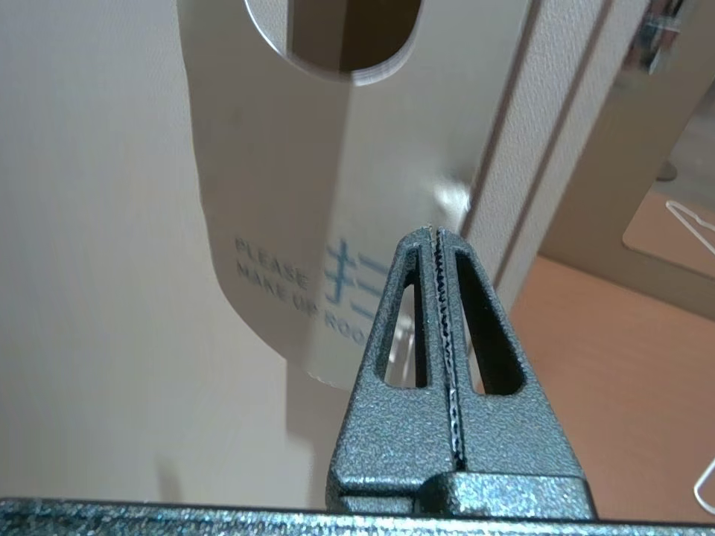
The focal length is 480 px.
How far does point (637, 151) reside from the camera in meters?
0.661

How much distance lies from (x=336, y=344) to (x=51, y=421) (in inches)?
19.35

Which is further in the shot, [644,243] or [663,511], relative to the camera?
[644,243]

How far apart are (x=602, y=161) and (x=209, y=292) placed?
636 mm

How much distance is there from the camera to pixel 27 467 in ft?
2.152

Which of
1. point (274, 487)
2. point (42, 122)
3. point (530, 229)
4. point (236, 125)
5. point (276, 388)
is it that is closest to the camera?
point (236, 125)

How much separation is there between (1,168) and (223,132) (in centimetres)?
22.3

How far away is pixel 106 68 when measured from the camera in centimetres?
20.8

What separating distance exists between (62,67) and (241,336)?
0.158 metres

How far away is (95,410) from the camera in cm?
45.0

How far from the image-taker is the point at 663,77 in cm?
62.9

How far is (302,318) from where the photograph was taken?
165 mm

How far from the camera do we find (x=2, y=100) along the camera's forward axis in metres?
0.250

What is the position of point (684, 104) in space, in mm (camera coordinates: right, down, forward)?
(439, -220, 615)

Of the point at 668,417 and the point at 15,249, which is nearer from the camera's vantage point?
the point at 15,249

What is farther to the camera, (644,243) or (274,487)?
(644,243)

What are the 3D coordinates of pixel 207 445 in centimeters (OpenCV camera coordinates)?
(-12.2, 14.5, 39.7)

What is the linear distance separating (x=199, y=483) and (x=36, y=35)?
0.386 meters

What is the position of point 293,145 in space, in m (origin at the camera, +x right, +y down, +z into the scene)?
(-0.018, -0.035, 0.139)

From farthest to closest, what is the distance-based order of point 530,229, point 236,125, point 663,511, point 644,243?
point 644,243, point 663,511, point 530,229, point 236,125

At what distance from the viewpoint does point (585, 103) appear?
0.140 metres

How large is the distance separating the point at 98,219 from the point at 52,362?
21.9cm

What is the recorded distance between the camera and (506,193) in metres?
0.162
